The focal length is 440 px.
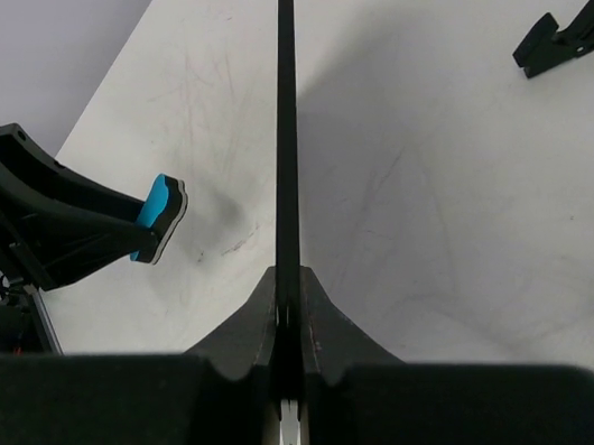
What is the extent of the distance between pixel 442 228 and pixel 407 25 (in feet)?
0.621

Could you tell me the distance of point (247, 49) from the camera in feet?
1.647

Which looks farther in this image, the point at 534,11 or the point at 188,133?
the point at 188,133

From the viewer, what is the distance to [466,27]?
0.335 meters

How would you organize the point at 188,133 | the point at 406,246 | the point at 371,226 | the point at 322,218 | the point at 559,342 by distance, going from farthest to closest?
the point at 188,133, the point at 322,218, the point at 371,226, the point at 406,246, the point at 559,342

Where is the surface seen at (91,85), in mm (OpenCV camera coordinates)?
(-365, -242, 770)

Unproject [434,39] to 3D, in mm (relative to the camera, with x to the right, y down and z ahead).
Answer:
(109, -145, 348)

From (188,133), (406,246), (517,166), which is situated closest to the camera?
(517,166)

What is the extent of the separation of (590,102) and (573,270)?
105 millimetres

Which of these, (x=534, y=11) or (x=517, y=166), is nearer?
(x=517, y=166)

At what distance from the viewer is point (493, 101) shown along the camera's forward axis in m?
0.300

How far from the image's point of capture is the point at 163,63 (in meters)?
0.616

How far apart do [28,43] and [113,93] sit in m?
0.164

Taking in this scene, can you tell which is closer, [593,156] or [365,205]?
[593,156]

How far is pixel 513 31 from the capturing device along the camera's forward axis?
0.310 metres

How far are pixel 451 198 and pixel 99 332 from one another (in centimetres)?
39.5

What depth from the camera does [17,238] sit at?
0.922 ft

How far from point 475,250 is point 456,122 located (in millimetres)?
96

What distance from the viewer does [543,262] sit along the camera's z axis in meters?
0.247

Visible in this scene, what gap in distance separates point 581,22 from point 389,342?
22.5 centimetres

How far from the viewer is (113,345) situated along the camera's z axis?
1.486 ft

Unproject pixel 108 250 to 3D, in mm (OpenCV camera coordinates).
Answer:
(-140, 21, 322)

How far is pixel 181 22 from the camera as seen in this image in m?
0.629
